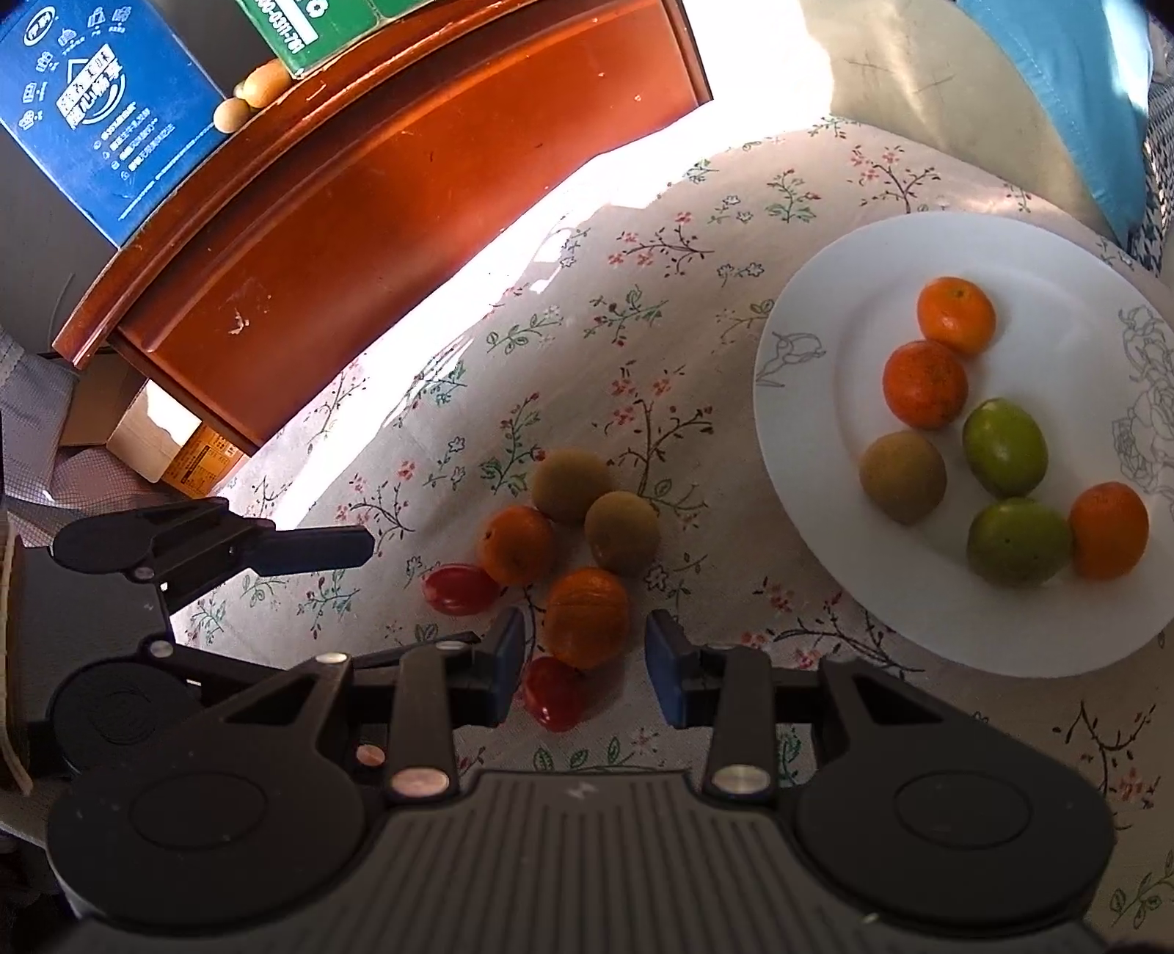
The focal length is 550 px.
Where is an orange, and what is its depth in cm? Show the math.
Location: (585, 627)
Endpoints: (586, 567), (586, 669)
Apparent size = 669 - 567 = 102 px
Actual size ~ 3.3 cm
Depth = focal length * actual size / apparent size = 550 * 3.3 / 102 = 17.8 cm
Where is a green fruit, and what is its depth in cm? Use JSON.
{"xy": [1004, 445], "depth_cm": 12.8}
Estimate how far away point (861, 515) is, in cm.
15.8
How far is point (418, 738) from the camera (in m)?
0.065
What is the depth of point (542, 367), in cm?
26.2
